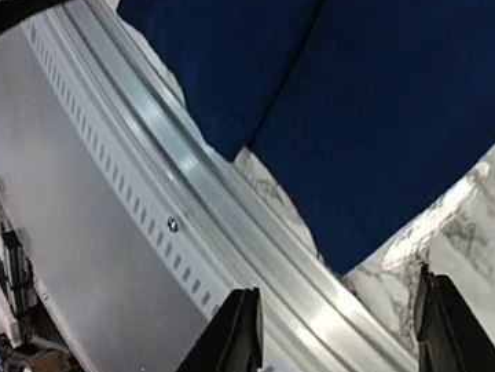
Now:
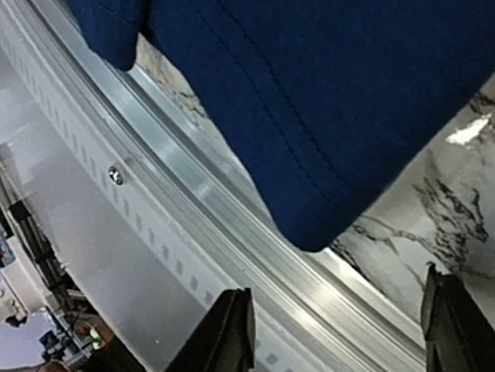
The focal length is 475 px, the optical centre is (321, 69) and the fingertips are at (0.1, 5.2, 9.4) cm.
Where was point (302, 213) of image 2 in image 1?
[342, 243]
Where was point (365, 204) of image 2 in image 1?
[379, 244]
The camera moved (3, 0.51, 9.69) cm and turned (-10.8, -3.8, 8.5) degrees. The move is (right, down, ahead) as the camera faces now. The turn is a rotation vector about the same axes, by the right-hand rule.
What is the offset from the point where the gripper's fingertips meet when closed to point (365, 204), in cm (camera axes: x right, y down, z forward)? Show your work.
Match in image 1: (379, 244)
Lens distortion: too large to triangulate
Depth ≈ 9.1 cm
Right of the camera = (x - centre x) × depth / focal length = (365 - 321) × 9.1 / 475 = 0.8 cm
Down from the camera = (y - centre y) × depth / focal length = (204 - 69) × 9.1 / 475 = 2.6 cm
Offset = (right, down, depth) - fingertips = (0.8, 2.6, 9.1) - (0.1, 5.2, 9.4) = (0.7, -2.6, -0.3) cm
Between the fingers? no
